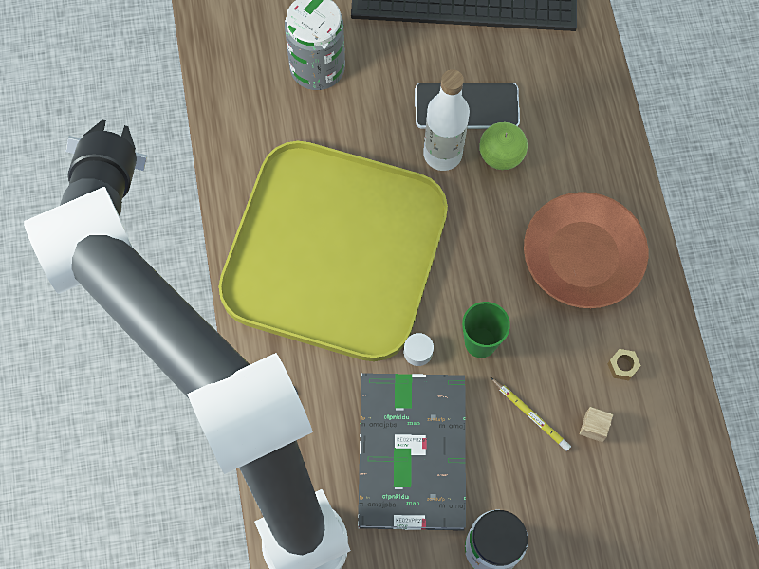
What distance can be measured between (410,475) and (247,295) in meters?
0.359

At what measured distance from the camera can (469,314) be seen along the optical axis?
5.632 ft

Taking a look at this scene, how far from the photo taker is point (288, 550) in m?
1.539

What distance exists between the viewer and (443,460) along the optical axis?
1699 millimetres

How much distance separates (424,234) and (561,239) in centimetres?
20.4

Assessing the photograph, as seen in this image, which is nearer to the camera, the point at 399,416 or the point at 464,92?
the point at 399,416

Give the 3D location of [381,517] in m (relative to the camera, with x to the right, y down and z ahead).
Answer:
(0.003, 0.317, 1.673)

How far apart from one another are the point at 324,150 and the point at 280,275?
208 millimetres

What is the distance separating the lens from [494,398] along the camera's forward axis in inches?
69.12

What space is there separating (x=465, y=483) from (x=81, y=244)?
65.3cm

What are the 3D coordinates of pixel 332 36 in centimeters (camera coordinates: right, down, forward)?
(-6.8, -36.1, 178.7)

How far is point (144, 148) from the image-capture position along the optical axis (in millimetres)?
2877

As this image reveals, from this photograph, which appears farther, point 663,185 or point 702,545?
point 663,185

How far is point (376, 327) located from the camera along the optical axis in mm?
1786

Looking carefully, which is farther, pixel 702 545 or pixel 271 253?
pixel 271 253

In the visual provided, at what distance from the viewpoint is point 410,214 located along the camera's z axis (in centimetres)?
184.5

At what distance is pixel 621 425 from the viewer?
5.722 ft

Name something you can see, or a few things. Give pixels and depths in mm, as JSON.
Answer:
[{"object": "cylinder", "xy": [418, 349], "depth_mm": 1752}, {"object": "pen", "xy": [532, 415], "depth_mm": 1738}]
